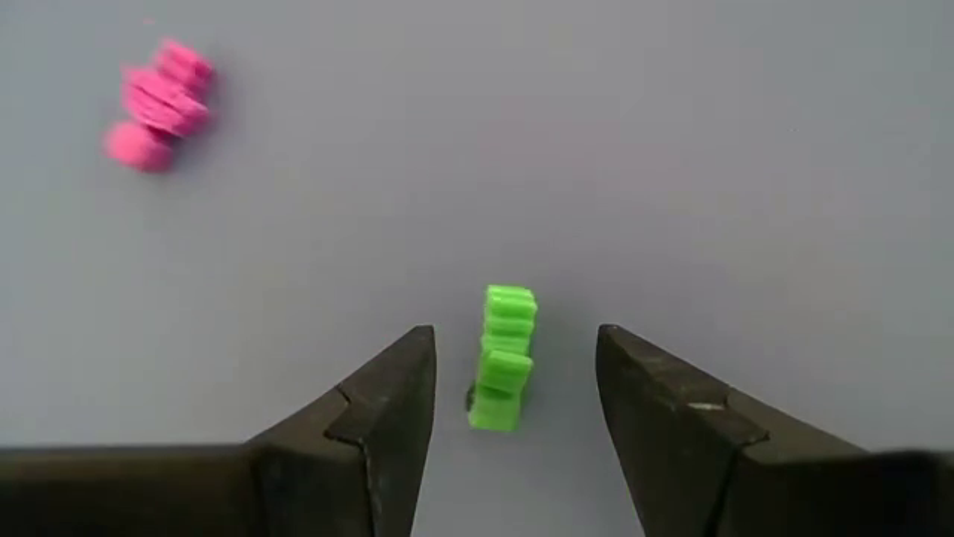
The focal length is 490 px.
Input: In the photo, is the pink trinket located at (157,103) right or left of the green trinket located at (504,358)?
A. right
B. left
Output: B
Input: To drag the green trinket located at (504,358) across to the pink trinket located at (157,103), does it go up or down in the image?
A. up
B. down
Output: A
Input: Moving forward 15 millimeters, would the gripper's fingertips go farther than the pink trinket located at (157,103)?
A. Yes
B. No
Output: B
